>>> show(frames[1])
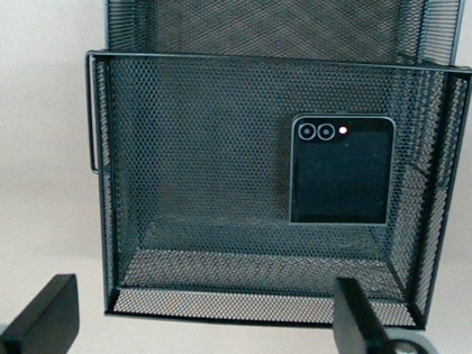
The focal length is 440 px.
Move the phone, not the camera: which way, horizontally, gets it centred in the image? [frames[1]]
Left.
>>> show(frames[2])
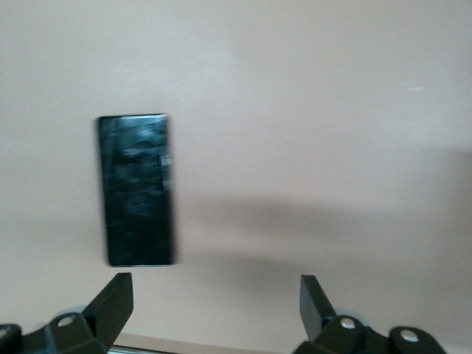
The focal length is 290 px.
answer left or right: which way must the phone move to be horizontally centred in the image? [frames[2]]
Right.
